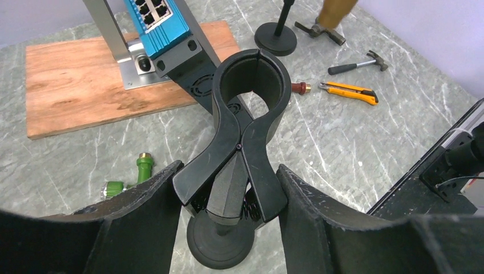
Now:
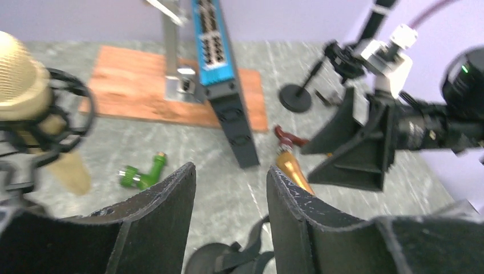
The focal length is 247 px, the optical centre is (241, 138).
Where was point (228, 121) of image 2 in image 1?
[204, 93]
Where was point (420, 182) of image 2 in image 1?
[435, 90]
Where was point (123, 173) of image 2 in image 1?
[107, 193]
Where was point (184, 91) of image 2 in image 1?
[145, 71]
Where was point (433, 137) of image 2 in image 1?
out of view
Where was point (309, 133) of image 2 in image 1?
[303, 75]
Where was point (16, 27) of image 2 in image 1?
out of view
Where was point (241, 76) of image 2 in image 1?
[206, 32]
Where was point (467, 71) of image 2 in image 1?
out of view
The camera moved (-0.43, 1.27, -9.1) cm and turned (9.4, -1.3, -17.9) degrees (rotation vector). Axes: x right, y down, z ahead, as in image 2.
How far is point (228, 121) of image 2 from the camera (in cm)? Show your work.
Match in image 1: (204, 93)
Lens distortion: small
Corrected for the turn = (204, 93) rotated by (-9.4, 1.3, 17.9) degrees = (219, 125)
Disparity in x = 219 − 228 = -9 px, too small to triangulate
Depth ≈ 38.5 cm
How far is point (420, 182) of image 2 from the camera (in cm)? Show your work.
Match in image 1: (435, 90)
Lens distortion: small
Corrected for the turn = (435, 90) rotated by (-9.4, 1.3, 17.9) degrees = (444, 194)
Disparity in x = 444 − 420 = 24 px
Pixels from centre = 444 − 241 = 203 px
Depth = (focal length × move right − pixels from centre × move ahead) ÷ disparity = (247 × (-0.43) − 203 × (-9.1)) ÷ 24 = (-106.21 − (-1847.3)) ÷ 24 = 1741.09 ÷ 24 = 72.5 cm
